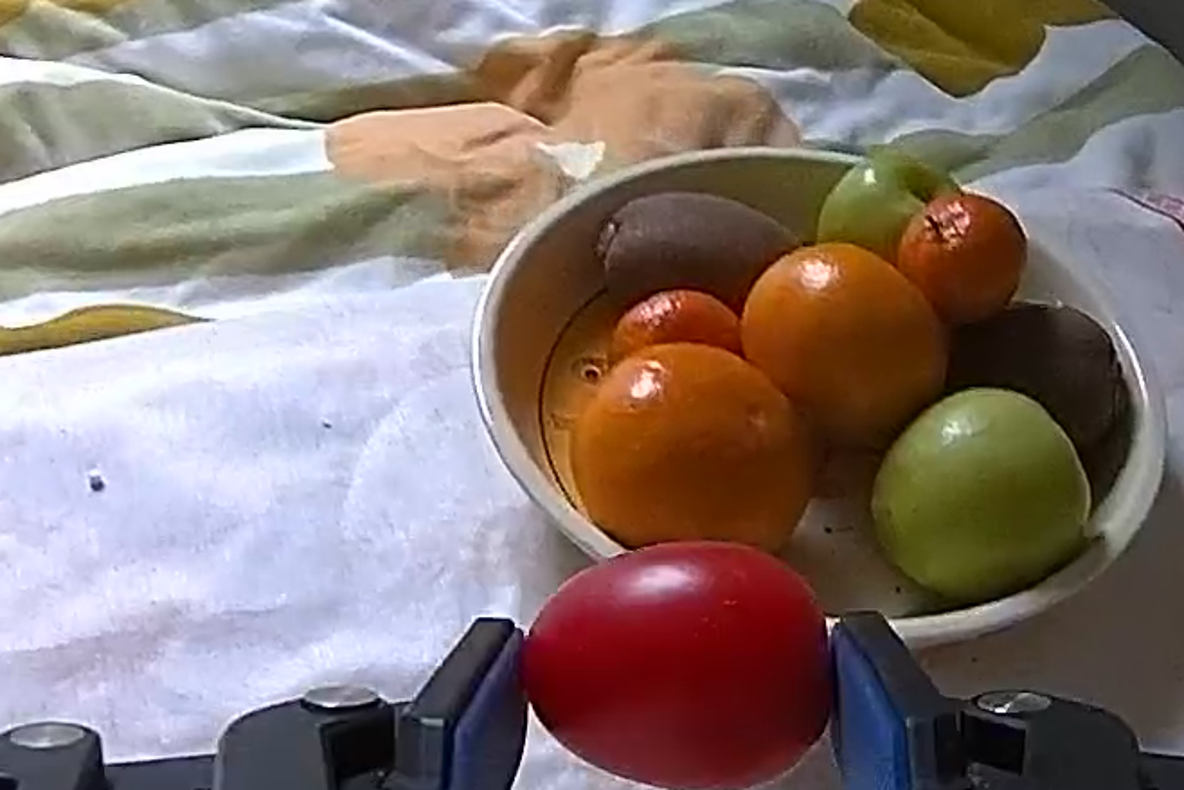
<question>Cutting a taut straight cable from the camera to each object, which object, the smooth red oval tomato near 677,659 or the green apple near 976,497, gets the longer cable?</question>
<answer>the green apple</answer>
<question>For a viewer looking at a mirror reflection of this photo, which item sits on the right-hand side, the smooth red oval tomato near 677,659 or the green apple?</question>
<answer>the smooth red oval tomato</answer>
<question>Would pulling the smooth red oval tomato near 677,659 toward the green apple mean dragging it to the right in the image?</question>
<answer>yes</answer>
